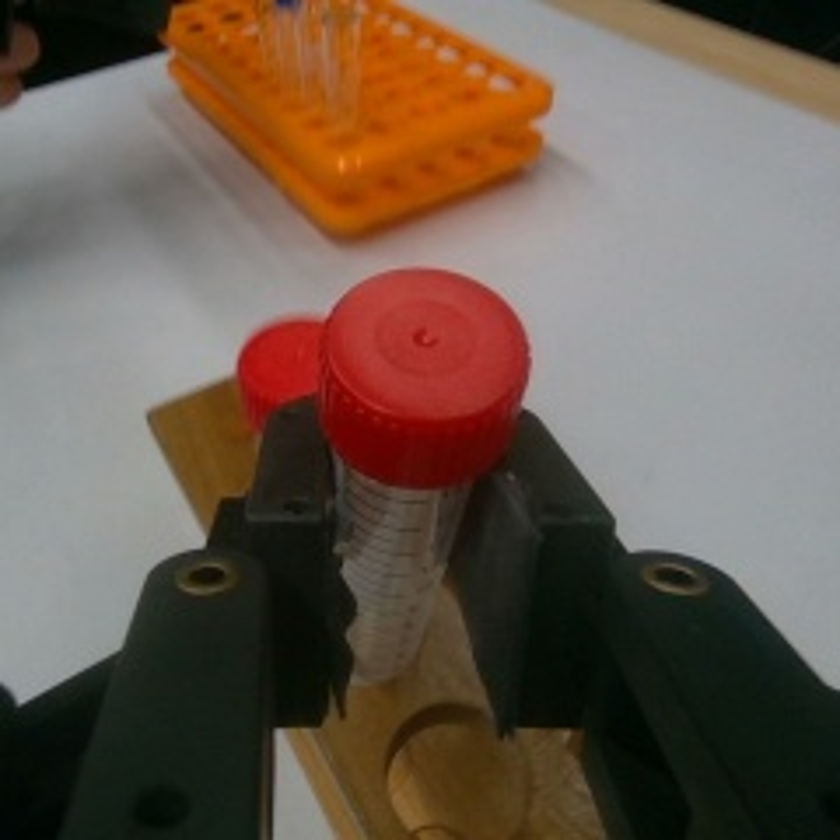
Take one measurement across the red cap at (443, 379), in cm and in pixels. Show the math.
Actual size ≈ 2.0 cm
Endpoints: (323, 379), (526, 379)
Apparent size = 526 - 323 = 203 px
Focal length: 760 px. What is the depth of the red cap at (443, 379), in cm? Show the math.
Depth = focal length · actual size / apparent size = 760 · 2.0 / 203 = 7.5 cm
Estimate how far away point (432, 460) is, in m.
0.08
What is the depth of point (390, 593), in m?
0.10
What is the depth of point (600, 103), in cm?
43.2
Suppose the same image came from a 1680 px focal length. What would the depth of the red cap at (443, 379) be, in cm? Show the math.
Depth = focal length · actual size / apparent size = 1680 · 2.0 / 203 = 16.6 cm
